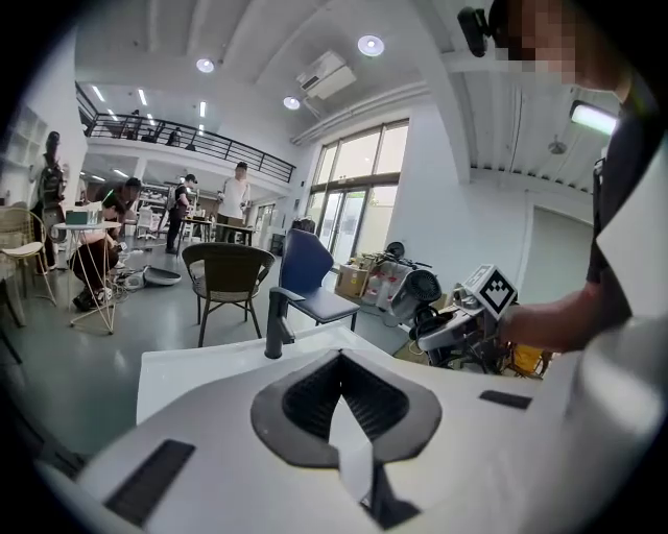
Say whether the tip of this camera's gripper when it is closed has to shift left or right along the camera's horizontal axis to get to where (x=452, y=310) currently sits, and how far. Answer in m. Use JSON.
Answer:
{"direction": "right", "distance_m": 0.207}

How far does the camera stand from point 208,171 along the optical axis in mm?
3876

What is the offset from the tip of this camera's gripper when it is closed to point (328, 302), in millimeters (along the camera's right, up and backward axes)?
(-57, -157, -839)

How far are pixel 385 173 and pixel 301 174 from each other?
139.44 inches

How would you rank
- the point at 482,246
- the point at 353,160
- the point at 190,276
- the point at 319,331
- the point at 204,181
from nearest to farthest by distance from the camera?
the point at 319,331
the point at 190,276
the point at 482,246
the point at 353,160
the point at 204,181

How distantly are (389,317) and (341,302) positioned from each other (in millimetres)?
1419

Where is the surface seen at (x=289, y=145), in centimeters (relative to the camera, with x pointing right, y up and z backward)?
(-188.6, 500.4, -529.3)

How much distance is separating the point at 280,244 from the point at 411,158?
15.717ft

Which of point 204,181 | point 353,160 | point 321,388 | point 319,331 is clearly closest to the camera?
point 321,388

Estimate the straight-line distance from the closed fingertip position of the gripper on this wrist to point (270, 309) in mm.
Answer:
278

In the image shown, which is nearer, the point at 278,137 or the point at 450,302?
the point at 450,302

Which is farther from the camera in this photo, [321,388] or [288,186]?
[288,186]

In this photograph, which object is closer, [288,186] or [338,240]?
[338,240]

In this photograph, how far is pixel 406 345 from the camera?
5.163 ft

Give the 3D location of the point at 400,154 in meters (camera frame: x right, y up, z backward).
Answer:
(1.538, 2.745, -3.154)

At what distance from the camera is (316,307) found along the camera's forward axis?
2.793ft

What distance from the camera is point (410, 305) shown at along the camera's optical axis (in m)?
0.265

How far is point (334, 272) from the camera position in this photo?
432.2 cm

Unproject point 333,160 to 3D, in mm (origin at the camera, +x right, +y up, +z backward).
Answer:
(-93, 3648, -4668)

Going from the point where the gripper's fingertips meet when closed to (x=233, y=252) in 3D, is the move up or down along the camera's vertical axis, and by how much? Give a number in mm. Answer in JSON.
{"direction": "up", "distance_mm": 129}

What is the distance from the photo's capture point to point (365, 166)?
3.845m

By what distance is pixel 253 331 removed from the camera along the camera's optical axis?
113.7 centimetres

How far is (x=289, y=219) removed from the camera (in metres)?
5.673

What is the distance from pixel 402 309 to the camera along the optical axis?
0.288 metres

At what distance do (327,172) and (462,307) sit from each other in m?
5.816

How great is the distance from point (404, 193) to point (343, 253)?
2155 millimetres

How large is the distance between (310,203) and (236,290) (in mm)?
5237
